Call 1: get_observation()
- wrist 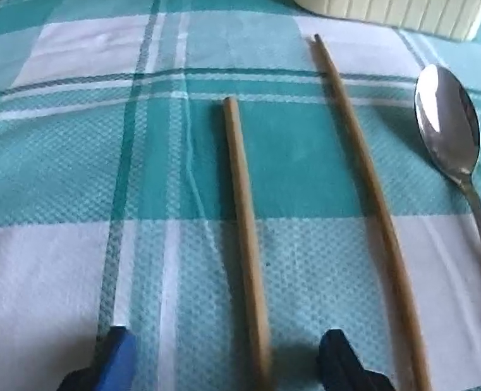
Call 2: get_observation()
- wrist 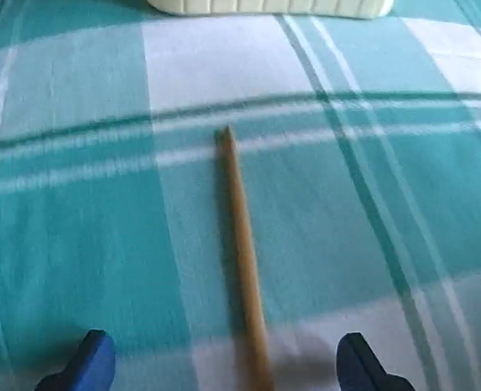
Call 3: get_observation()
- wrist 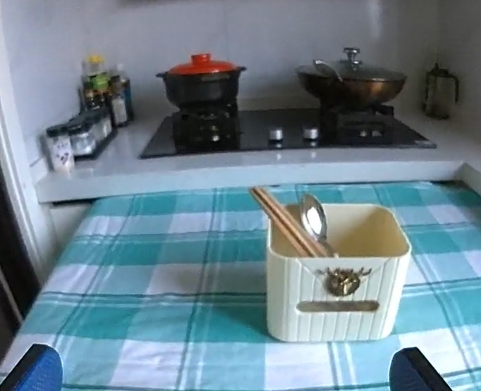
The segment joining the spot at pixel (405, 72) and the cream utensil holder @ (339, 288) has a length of 46 in.
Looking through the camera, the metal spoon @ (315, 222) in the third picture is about 20 in away.
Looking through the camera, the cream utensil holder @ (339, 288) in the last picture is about 16 in away.
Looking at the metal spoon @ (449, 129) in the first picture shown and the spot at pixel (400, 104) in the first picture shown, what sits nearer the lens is the metal spoon @ (449, 129) in the first picture shown.
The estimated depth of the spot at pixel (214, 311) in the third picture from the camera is 20 in.
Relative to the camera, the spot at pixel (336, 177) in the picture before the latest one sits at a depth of 6 in.
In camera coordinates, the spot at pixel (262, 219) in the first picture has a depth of 6 in.
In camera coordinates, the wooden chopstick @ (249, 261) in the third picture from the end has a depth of 5 in.
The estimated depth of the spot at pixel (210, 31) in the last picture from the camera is 49 in.
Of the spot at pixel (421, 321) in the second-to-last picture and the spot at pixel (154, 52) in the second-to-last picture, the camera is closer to the spot at pixel (421, 321) in the second-to-last picture.
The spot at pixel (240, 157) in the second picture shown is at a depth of 6 in.
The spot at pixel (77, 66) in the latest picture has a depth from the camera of 45 in.
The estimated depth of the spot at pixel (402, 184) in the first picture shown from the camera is 7 in.
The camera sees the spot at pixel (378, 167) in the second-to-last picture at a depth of 6 in.
